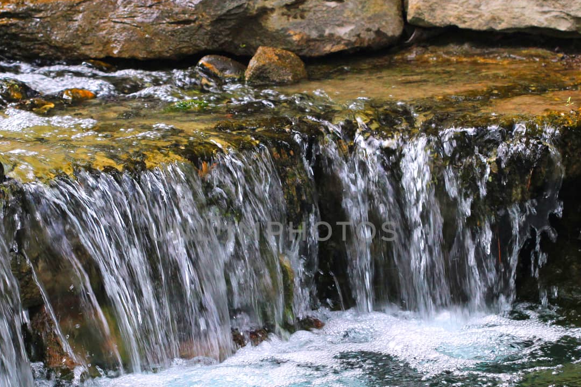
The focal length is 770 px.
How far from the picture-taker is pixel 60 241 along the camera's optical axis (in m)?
4.23

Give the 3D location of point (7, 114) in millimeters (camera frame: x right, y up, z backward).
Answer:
(-2088, 582, -5661)

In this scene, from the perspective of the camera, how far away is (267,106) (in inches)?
235

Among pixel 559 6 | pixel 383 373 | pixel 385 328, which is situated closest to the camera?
pixel 383 373

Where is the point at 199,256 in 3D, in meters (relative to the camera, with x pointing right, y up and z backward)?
(-0.57, -0.39, -4.75)

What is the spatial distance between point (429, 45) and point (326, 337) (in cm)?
362

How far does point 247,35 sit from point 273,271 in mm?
2911

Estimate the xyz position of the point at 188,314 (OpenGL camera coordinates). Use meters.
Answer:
(-0.62, -0.74, -4.64)

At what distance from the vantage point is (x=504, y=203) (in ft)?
17.4

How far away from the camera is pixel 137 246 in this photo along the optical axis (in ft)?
14.8

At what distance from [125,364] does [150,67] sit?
361 cm

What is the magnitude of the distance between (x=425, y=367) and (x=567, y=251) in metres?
1.86

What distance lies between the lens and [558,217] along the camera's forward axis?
565 centimetres

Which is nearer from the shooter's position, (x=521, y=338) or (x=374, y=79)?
(x=521, y=338)

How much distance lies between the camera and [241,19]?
7063 mm

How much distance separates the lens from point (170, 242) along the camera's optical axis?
4.65 meters

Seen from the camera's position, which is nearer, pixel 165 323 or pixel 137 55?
pixel 165 323

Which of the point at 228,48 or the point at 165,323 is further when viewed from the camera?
the point at 228,48

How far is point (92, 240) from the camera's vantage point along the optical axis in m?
4.32

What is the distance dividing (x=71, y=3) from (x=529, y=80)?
4047 millimetres

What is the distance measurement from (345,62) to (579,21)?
80.9 inches

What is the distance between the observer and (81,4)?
699 cm

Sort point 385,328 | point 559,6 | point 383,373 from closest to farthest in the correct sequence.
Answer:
point 383,373 < point 385,328 < point 559,6
